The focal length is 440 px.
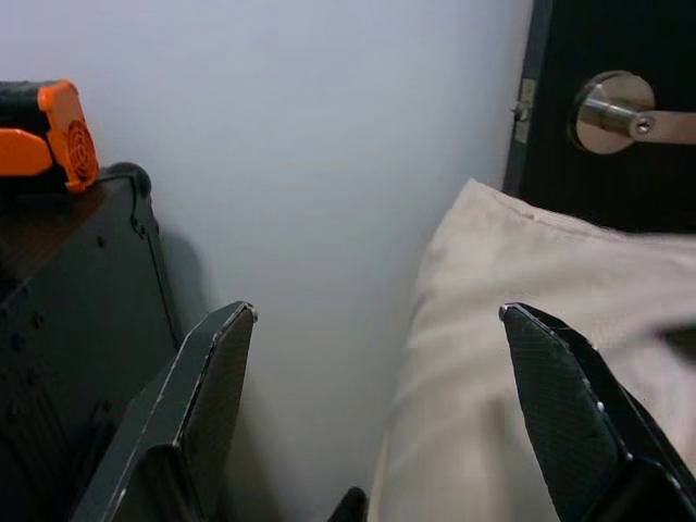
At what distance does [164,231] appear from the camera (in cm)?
47.9

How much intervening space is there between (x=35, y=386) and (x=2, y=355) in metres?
0.03

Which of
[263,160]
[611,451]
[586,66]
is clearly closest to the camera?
[611,451]

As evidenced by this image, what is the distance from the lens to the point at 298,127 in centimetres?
44.2

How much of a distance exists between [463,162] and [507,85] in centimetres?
8.3

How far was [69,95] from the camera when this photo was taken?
1.154ft

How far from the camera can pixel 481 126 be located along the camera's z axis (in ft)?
1.45

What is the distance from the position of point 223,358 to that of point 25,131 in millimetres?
340

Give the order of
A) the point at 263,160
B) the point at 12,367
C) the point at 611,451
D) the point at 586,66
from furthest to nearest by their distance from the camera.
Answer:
the point at 263,160, the point at 586,66, the point at 12,367, the point at 611,451

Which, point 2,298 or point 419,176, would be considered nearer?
point 2,298

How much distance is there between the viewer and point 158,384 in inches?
2.92

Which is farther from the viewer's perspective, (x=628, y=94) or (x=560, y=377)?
(x=628, y=94)

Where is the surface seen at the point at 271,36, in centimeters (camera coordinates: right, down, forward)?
(-7.3, -20.2, 39.8)

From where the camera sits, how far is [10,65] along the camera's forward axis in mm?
380

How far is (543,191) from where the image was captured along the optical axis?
0.43 meters

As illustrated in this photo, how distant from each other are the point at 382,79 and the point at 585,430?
1.319ft

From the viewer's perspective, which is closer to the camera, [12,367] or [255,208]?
[12,367]

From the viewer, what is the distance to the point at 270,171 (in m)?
0.46

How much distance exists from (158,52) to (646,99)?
42.9 centimetres

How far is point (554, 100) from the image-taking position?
385 mm

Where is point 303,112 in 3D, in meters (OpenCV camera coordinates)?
(-0.047, -0.145, 0.435)

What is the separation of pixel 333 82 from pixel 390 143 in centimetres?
8.3

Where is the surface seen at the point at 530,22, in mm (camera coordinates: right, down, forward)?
(159, -212, 391)
